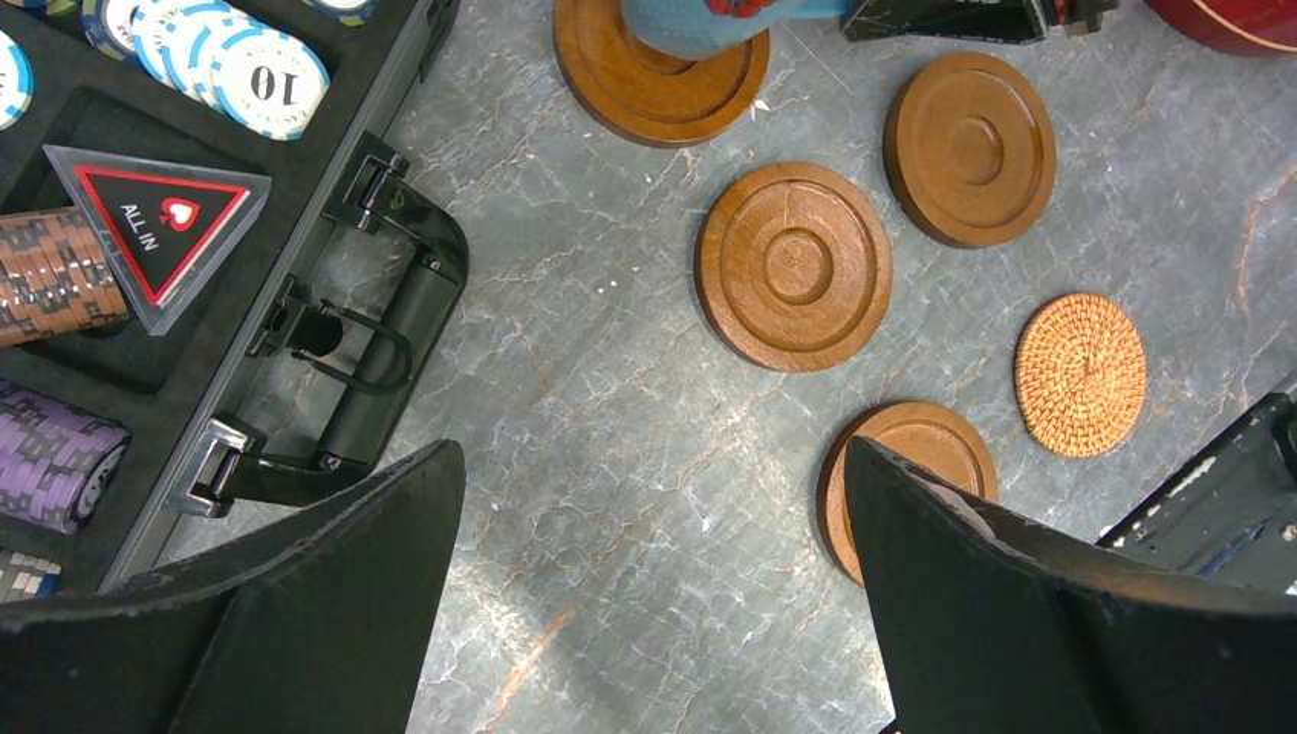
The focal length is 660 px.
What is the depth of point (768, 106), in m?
0.349
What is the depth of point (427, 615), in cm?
12.4
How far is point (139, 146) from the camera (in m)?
0.238
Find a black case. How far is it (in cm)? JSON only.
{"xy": [146, 381], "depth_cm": 23.9}
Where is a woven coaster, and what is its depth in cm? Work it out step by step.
Position in the image: (1079, 370)
Endpoints: (1081, 294), (1081, 456)
Size in the image = 456 − 294 = 162 px
True size ≈ 9.8 cm
Distance from the camera = focal length × true size ÷ size in the image = 660 × 9.8 ÷ 162 = 39.9 cm
